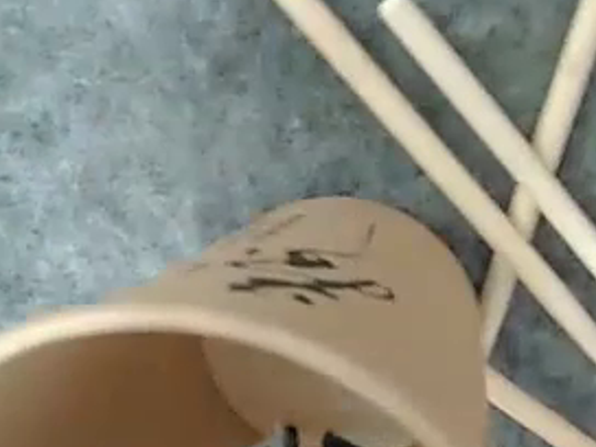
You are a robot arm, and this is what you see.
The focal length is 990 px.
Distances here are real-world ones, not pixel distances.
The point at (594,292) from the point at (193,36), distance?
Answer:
9.0 centimetres.
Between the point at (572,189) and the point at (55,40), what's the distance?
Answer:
9.8 centimetres.
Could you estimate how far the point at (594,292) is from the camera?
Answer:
19.2 centimetres.
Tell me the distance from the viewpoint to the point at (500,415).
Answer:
19.9 centimetres.
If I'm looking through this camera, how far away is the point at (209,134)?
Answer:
19.0 centimetres.
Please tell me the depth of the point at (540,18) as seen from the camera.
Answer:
18.0 centimetres.
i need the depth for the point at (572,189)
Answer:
18.7 centimetres.
